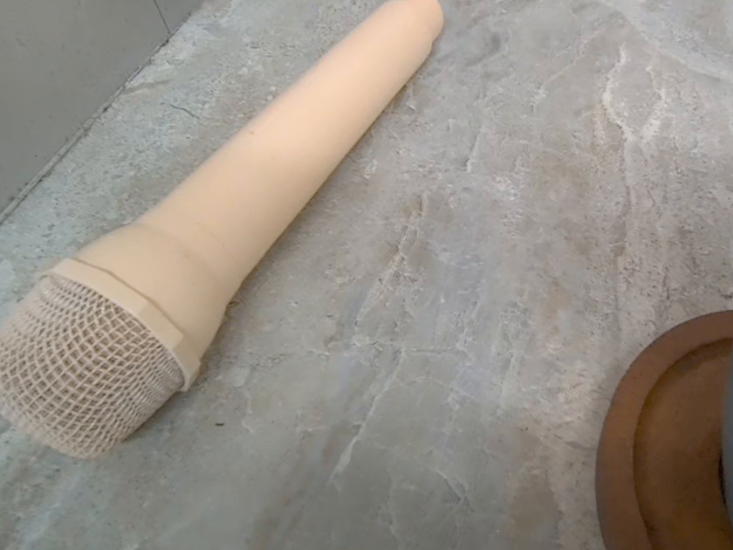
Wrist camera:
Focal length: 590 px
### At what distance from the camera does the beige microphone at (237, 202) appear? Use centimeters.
21.2

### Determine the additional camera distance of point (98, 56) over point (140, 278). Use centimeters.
20.0

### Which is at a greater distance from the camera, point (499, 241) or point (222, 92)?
point (222, 92)

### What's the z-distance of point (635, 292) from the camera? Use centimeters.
19.5

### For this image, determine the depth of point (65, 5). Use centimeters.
36.2

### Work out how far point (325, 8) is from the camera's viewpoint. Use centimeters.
35.0

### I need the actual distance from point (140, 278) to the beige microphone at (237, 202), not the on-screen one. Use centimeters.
4.1

